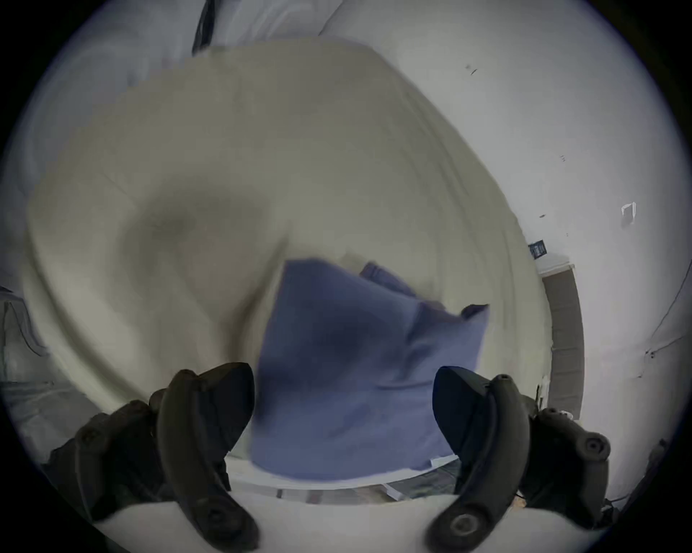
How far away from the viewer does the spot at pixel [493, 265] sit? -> Around 39.9 cm.
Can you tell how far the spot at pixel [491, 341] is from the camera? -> Around 32.3 cm.
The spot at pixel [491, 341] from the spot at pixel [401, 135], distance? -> Around 41.7 cm.
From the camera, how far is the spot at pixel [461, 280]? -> Around 28.7 cm.
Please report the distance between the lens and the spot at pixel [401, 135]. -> Around 29.4 cm.
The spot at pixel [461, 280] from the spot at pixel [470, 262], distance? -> Around 5.8 cm.
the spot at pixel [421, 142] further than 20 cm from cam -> Yes.
